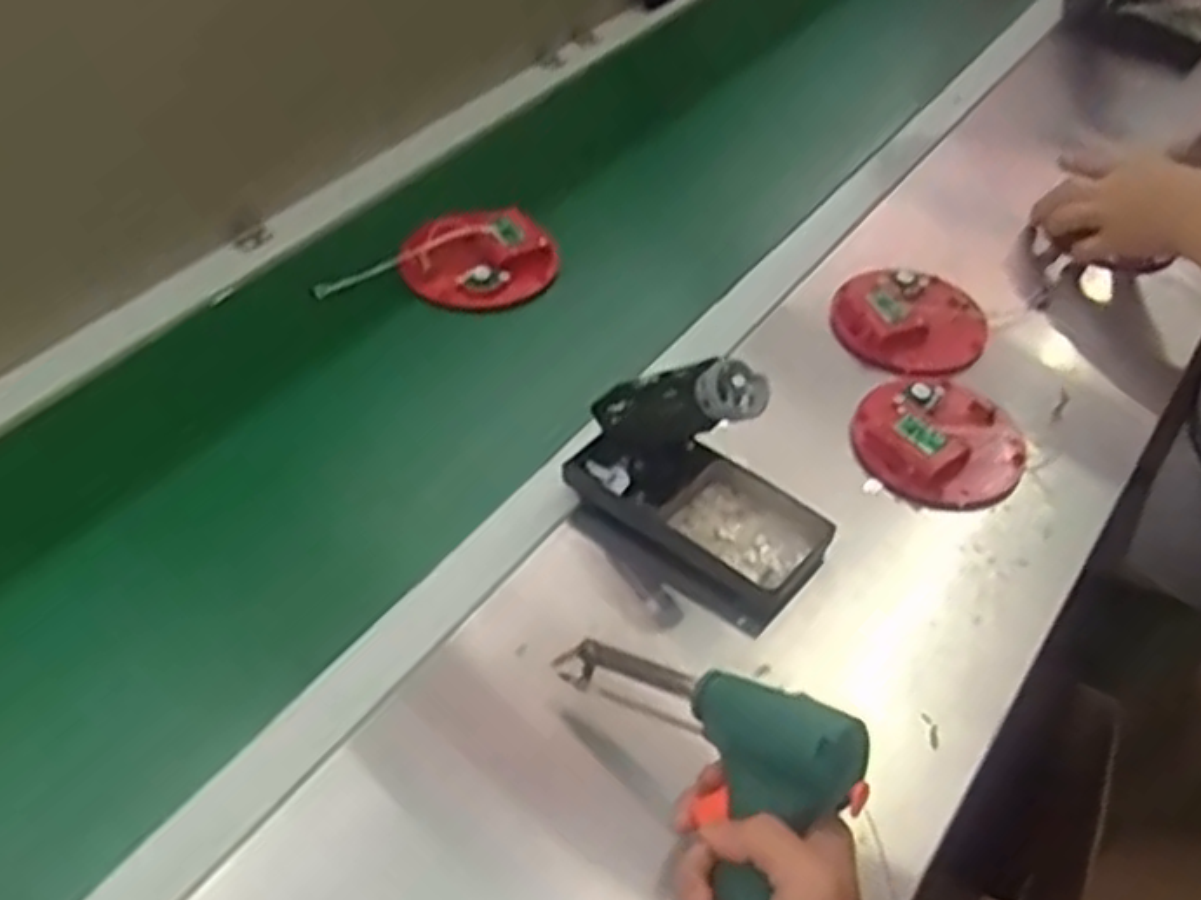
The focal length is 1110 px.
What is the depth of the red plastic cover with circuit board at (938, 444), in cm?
80.6
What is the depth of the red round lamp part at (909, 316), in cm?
88.9
